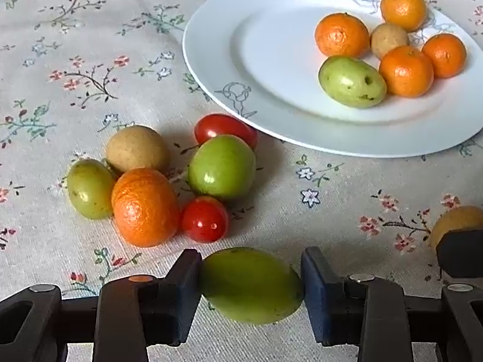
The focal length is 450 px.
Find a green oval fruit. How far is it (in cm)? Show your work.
Position in the image: (90, 181)
Edge pixels: (87, 218), (92, 159)
Size in pixels = sqrt((92 - 87)^2 + (218 - 159)^2) = 59 px
Actual size ≈ 2.6 cm
Distance from the camera = focal length * actual size / size in pixels = 450 * 2.6 / 59 = 19.8 cm
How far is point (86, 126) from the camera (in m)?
0.240
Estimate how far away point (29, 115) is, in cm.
24.6
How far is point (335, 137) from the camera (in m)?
0.219
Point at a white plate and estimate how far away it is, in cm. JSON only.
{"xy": [252, 53], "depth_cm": 28.3}
